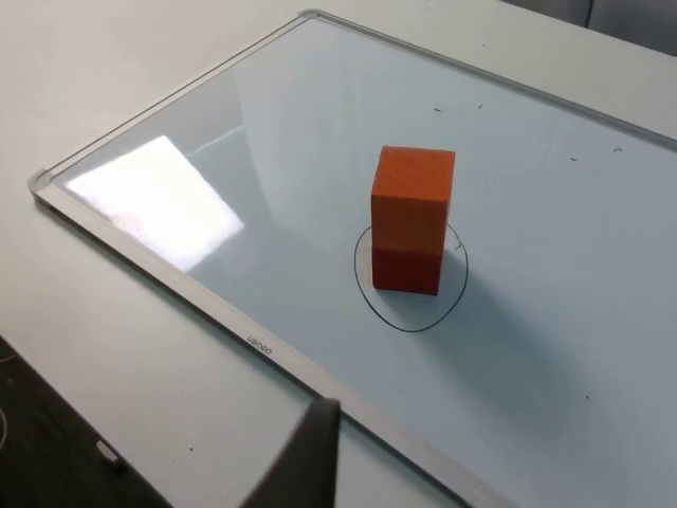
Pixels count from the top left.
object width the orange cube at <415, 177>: 2 inches
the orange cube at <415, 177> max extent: 4 inches
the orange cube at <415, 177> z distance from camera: 16 inches
